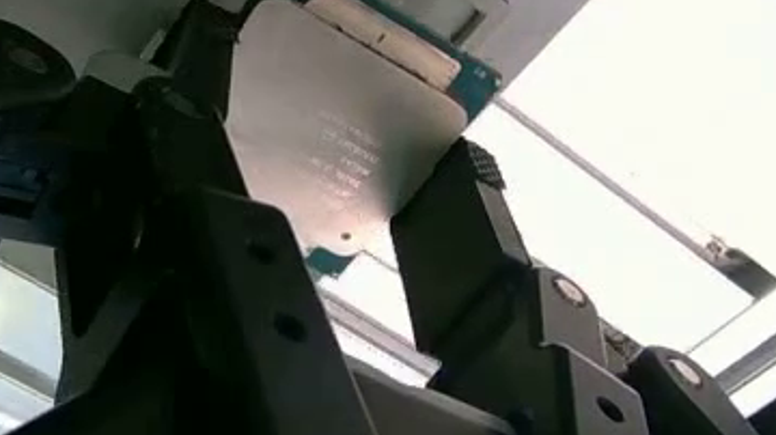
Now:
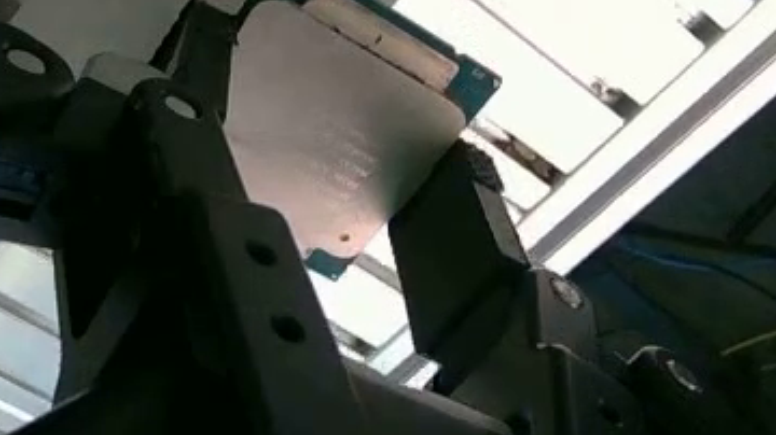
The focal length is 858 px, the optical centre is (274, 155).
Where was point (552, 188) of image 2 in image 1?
hidden
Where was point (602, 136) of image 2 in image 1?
[721, 317]
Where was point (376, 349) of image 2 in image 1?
out of view
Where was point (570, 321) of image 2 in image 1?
on the gripper
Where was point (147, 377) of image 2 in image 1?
on the gripper
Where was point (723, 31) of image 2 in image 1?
out of view
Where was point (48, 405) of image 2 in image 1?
out of view
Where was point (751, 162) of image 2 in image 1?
out of view
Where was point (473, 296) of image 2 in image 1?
on the gripper
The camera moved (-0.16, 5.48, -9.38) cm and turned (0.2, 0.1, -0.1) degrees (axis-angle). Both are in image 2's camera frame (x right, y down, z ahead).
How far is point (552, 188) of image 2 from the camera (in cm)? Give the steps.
Same point in image 1: hidden, so can't triangulate
Depth by eye ≈ 35.2 cm
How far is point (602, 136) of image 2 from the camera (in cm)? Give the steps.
Same point in image 1: (721, 317)
Lens distortion: small
Corrected for the turn = (721, 317) rotated by (-0.2, -0.1, 0.1) degrees = (719, 321)
Disparity in y = 321 - 136 = 185 px
Pixels from centre = 321 - 155 = 166 px
Depth = (focal length * move down - pixels from centre * move ahead) / disparity = (858 * 5.48 - 166 * (-9.38)) / 185 = (4701.84 - (-1557.08)) / 185 = 6258.92 / 185 = 33.8 cm
